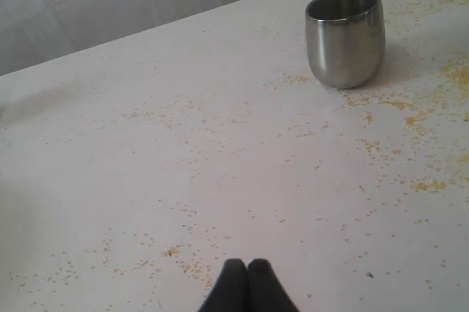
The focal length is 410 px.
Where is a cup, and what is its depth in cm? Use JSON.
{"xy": [345, 32], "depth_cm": 35.8}
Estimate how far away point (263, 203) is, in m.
0.322
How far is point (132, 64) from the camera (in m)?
0.589
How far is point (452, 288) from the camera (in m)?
0.236
